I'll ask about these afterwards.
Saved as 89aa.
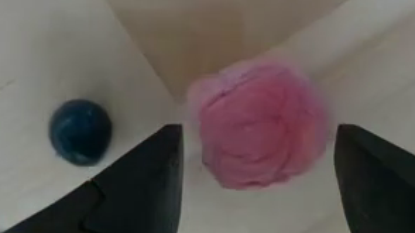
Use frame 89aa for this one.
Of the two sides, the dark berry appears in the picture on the left.
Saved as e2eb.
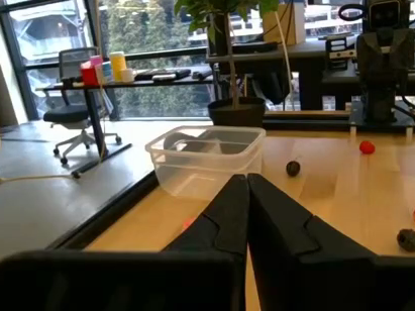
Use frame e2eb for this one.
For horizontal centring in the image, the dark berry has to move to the left.
